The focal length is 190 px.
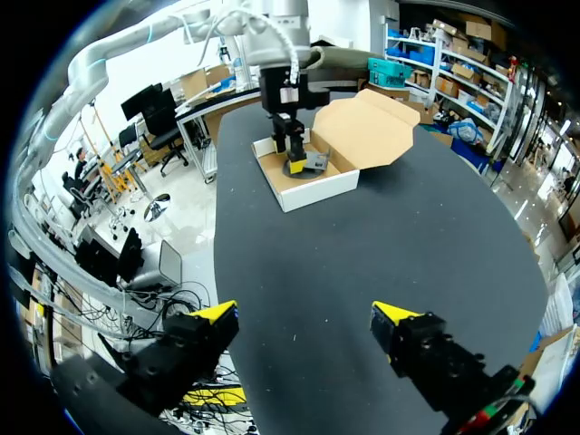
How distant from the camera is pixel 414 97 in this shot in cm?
178.0

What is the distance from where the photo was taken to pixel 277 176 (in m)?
0.37

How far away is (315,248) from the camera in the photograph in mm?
269

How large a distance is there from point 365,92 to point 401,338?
48.9 cm

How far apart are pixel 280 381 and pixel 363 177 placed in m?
0.37

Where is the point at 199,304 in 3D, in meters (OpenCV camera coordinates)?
(-0.546, 0.385, 0.856)

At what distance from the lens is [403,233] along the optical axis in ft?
0.89

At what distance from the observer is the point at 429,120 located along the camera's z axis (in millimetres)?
1493

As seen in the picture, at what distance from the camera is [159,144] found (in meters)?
1.52

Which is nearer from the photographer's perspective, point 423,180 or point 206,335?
point 206,335

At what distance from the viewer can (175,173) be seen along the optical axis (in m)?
1.85

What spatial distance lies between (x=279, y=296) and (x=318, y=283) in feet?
0.17

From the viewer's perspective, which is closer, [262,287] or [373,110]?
[262,287]

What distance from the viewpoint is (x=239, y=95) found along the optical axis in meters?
1.10

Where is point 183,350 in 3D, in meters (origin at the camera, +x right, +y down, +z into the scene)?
(-0.044, 0.044, 0.050)

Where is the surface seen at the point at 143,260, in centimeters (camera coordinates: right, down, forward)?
(-89.0, 16.1, 78.3)

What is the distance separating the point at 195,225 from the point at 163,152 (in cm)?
180.3

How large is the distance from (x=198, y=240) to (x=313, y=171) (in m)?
1.19

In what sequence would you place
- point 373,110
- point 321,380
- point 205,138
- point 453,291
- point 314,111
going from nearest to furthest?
point 321,380 → point 453,291 → point 373,110 → point 314,111 → point 205,138

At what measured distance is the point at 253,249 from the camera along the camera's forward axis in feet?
0.91

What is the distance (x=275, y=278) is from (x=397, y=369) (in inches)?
7.99

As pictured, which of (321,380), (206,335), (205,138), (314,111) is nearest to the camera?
(206,335)

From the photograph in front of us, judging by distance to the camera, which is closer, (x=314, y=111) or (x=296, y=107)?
(x=296, y=107)
